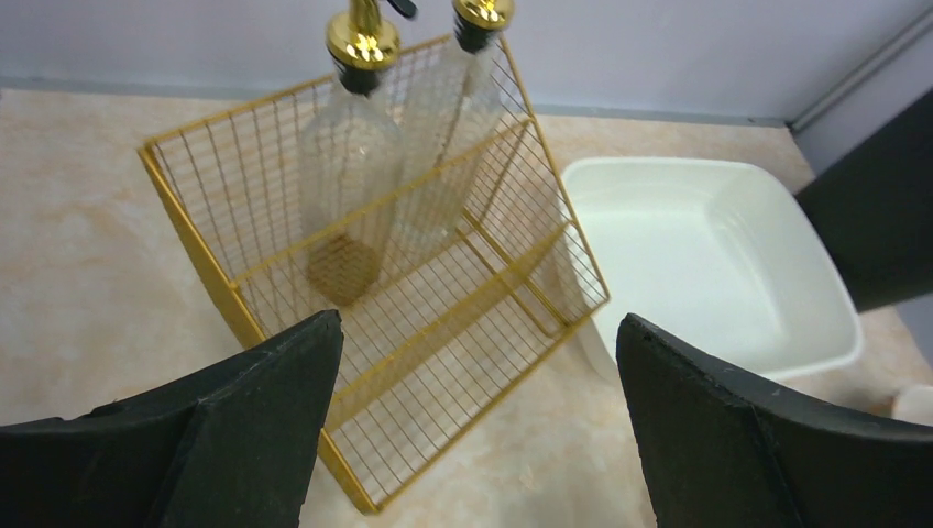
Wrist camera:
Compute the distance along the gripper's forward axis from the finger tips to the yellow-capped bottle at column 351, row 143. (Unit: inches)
5.6 in

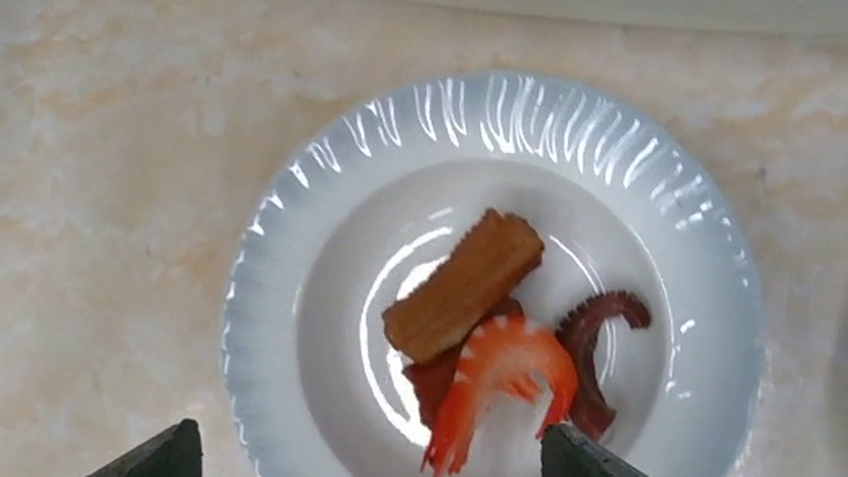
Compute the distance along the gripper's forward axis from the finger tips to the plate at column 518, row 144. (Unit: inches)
6.0 in

